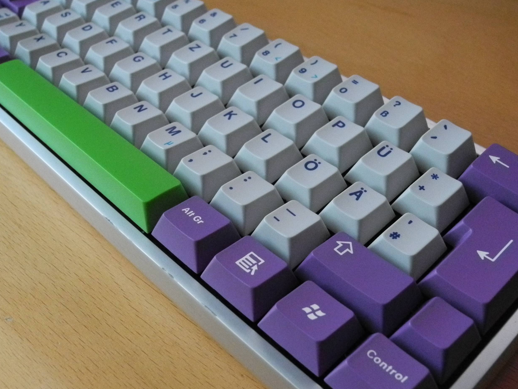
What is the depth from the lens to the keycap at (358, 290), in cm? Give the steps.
Opposite edges: (314, 249), (405, 318)
Real size across the line of sight ≈ 3.1 cm
Apparent size = √((405 - 314)² + (318 - 249)²) = 114 px
Focal length ≈ 620 px
Distance from the camera = focal length · real size / apparent size = 620 · 3.1 / 114 = 16.9 cm
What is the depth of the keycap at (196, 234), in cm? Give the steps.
Opposite edges: (169, 209), (218, 252)
Real size across the line of sight ≈ 2.0 cm
Apparent size = √((218 - 169)² + (252 - 209)²) = 65 px
Distance from the camera = focal length · real size / apparent size = 620 · 2.0 / 65 = 19.1 cm
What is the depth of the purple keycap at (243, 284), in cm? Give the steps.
Opposite edges: (220, 251), (277, 300)
Real size across the line of sight ≈ 2.1 cm
Apparent size = √((277 - 220)² + (300 - 251)²) = 75 px
Distance from the camera = focal length · real size / apparent size = 620 · 2.1 / 75 = 17.4 cm
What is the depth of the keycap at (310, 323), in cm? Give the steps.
Opposite edges: (280, 299), (343, 354)
Real size across the line of sight ≈ 2.2 cm
Apparent size = √((343 - 280)² + (354 - 299)²) = 84 px
Distance from the camera = focal length · real size / apparent size = 620 · 2.2 / 84 = 16.2 cm
